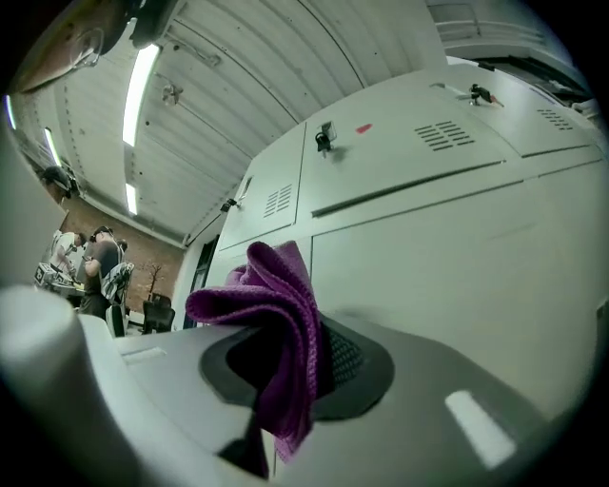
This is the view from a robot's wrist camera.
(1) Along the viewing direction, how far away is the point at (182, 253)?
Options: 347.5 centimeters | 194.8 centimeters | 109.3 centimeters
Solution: 347.5 centimeters
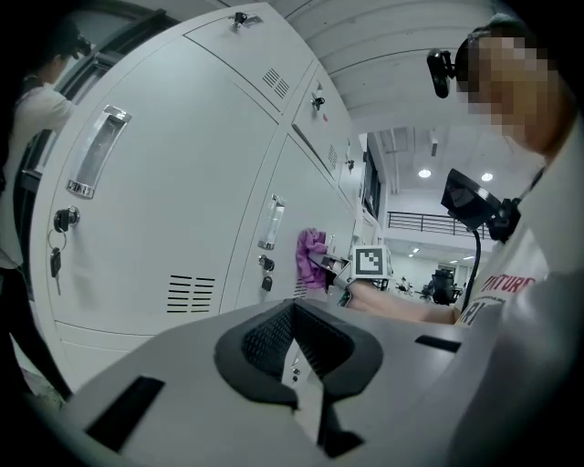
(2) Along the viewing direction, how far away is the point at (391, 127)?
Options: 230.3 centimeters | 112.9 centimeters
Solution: 112.9 centimeters
